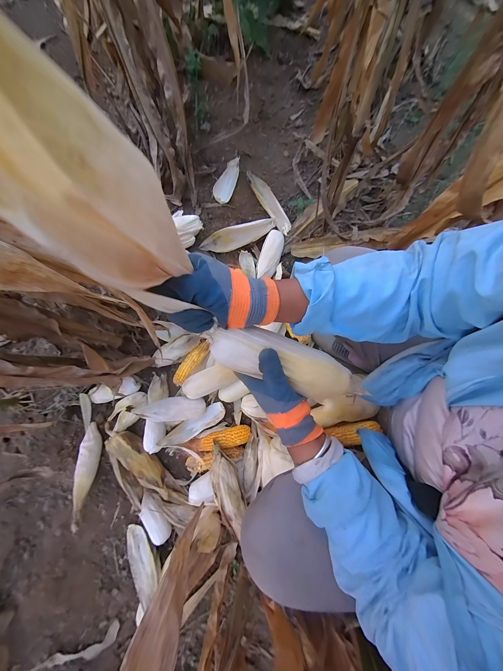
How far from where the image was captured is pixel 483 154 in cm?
24.8

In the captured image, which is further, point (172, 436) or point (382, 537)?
point (172, 436)

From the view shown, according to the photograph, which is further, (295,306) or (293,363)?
(293,363)

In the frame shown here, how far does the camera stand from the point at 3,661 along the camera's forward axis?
1.795 ft

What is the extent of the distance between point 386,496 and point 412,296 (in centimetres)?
26.0

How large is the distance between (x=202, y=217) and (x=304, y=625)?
979mm

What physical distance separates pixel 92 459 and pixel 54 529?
8.59 inches

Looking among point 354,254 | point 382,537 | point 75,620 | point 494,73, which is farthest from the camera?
point 75,620

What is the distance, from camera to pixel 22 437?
2.198 feet

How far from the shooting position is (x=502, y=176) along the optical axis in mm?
332

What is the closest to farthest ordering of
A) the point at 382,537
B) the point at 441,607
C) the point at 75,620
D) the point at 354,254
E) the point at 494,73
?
1. the point at 441,607
2. the point at 382,537
3. the point at 354,254
4. the point at 494,73
5. the point at 75,620

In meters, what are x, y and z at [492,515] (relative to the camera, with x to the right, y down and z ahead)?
(0.195, 0.146, 0.180)

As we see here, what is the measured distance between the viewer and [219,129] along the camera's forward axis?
824 millimetres

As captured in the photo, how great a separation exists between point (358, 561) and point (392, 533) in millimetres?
50

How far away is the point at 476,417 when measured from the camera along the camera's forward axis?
0.717ft

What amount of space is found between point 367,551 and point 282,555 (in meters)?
0.101

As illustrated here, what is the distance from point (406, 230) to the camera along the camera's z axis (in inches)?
18.60

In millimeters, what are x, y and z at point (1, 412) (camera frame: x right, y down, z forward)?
(-796, 244, 704)

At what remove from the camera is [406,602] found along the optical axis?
0.205m

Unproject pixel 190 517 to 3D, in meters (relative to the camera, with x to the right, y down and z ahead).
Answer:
(-0.168, 0.501, 0.610)

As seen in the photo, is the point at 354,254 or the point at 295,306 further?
the point at 354,254

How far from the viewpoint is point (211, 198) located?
782mm

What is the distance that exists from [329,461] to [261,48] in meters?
1.346
